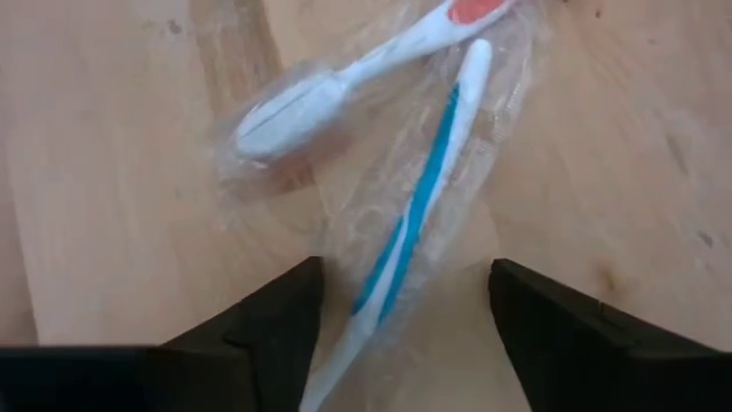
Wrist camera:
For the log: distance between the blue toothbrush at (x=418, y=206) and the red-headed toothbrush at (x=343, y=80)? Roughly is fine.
3 centimetres

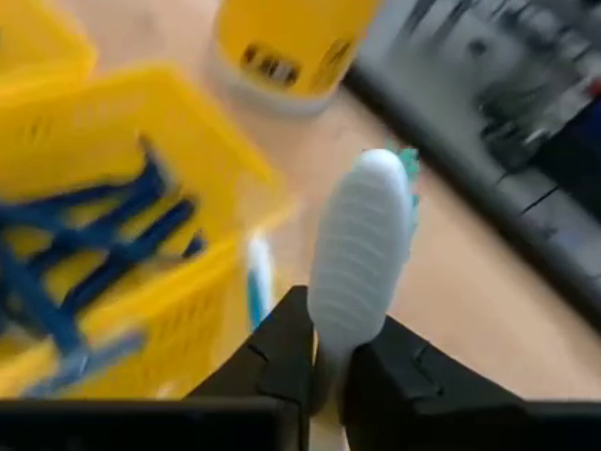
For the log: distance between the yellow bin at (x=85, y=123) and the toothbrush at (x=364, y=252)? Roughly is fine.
20 centimetres

